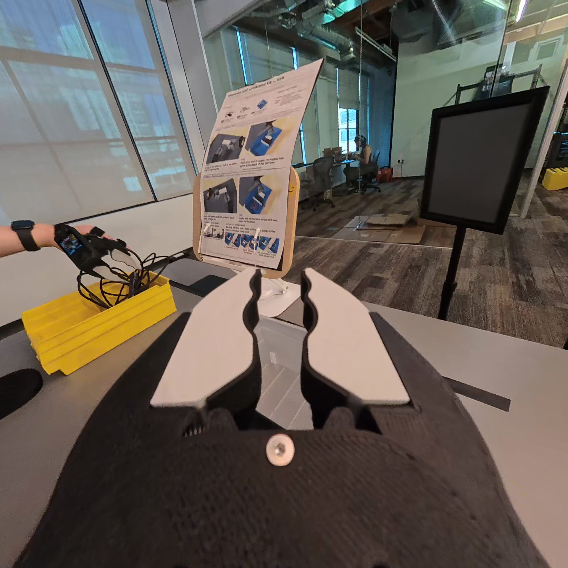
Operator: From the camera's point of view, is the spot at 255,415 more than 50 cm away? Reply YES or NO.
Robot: NO
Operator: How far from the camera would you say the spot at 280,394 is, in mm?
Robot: about 406 mm
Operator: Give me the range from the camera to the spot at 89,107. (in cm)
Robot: about 243 cm
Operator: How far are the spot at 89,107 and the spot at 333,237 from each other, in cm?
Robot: about 300 cm
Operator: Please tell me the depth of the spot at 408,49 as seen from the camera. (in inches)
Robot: about 190 in
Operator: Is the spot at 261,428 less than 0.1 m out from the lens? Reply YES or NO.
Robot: NO
